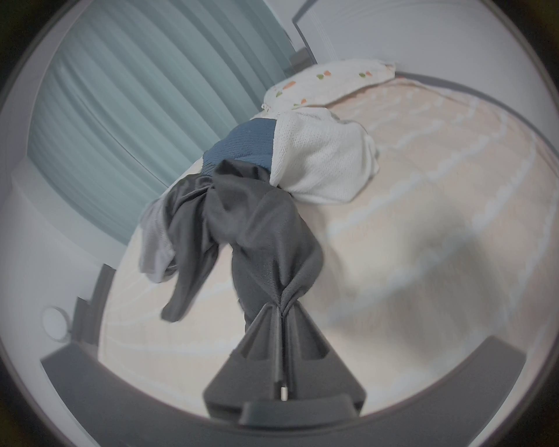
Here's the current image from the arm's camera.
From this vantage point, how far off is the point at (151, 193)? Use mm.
~1359 mm

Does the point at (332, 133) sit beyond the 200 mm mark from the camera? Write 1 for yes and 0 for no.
0

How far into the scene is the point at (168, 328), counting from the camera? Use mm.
~196 mm

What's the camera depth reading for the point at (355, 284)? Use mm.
~115 mm

